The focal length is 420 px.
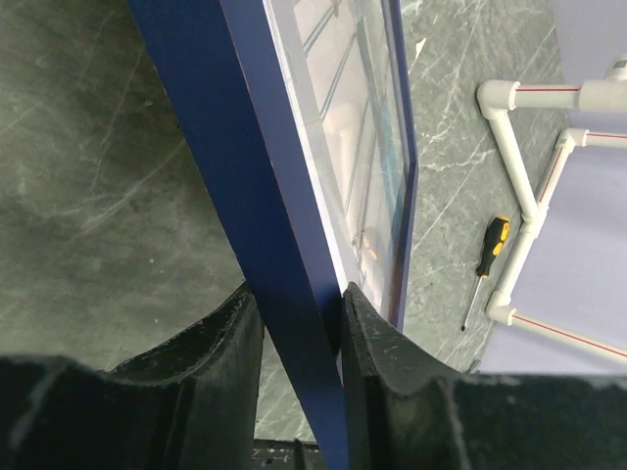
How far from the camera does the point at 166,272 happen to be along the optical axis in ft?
0.948

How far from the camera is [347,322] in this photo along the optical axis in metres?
0.104

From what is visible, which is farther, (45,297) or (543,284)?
(543,284)

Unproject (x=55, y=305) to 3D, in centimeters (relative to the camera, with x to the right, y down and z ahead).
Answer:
(-14.8, 4.0, 24.4)

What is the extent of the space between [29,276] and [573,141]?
0.897m

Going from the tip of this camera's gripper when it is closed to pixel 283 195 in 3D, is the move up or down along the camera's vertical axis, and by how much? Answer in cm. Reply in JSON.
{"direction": "up", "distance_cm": 2.8}

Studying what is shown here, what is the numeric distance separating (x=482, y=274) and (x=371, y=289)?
0.525 m

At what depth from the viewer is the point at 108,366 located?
0.276 m

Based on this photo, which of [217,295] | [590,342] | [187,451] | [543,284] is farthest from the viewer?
[543,284]

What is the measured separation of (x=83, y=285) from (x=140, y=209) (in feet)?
0.183

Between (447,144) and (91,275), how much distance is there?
1.373 feet

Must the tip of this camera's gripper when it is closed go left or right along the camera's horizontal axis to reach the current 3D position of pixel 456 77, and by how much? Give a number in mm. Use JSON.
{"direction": "right", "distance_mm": 170}

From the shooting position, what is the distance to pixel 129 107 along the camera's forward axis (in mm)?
245

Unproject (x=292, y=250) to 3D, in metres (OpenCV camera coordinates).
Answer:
(-0.006, 0.004, 0.113)

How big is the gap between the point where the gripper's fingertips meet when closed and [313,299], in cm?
2.8

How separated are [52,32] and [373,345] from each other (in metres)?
0.224

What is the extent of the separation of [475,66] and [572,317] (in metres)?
0.571

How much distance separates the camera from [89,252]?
0.250 metres

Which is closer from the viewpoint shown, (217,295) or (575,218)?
(217,295)

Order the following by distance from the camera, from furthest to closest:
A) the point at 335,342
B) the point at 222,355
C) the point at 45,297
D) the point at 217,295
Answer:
the point at 217,295
the point at 45,297
the point at 335,342
the point at 222,355

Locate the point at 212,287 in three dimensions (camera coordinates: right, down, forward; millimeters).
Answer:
(-76, 39, 320)

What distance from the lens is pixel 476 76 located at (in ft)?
1.726

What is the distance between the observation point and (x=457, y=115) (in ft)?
1.694

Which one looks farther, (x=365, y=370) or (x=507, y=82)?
(x=507, y=82)

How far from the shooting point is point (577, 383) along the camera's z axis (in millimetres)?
33

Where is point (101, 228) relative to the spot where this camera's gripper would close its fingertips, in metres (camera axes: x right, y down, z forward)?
(-0.122, -0.022, 0.102)

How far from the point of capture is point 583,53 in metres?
0.695
